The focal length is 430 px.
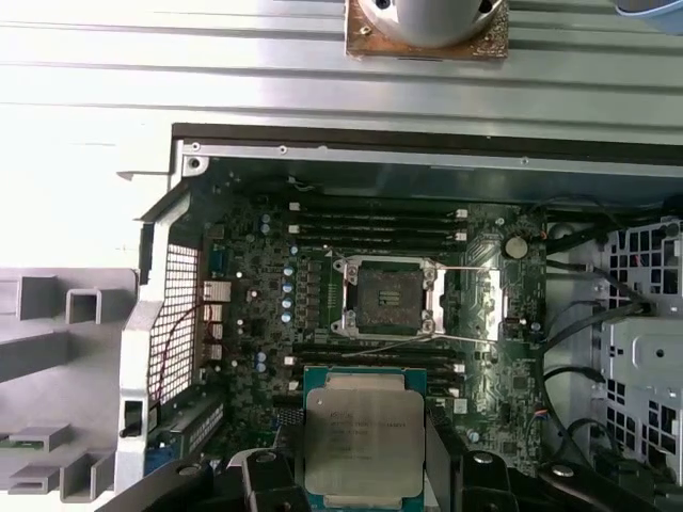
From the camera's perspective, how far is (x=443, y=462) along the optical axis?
12.2 centimetres

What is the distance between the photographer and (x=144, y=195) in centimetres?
24.1

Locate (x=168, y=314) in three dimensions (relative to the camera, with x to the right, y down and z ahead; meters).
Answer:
(-0.111, 0.035, 0.273)

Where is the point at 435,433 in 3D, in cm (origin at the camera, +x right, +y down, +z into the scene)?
(3.1, 5.5, 13.3)

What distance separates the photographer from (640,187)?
0.914 feet

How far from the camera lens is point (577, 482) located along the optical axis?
0.100 metres

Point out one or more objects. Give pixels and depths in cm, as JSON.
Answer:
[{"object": "dark green circuit board", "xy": [268, 309], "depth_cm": 38.3}]

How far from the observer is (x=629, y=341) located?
338 mm

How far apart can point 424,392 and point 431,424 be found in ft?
0.064

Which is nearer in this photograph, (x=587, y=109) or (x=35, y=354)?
(x=35, y=354)

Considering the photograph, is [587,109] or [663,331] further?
[587,109]

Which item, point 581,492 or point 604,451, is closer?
point 581,492

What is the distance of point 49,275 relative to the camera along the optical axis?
1.312 feet

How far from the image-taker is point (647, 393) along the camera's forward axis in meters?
0.328

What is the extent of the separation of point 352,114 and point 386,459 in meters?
0.340

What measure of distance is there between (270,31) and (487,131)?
0.236m

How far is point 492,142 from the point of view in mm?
243

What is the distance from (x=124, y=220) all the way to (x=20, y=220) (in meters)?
0.103
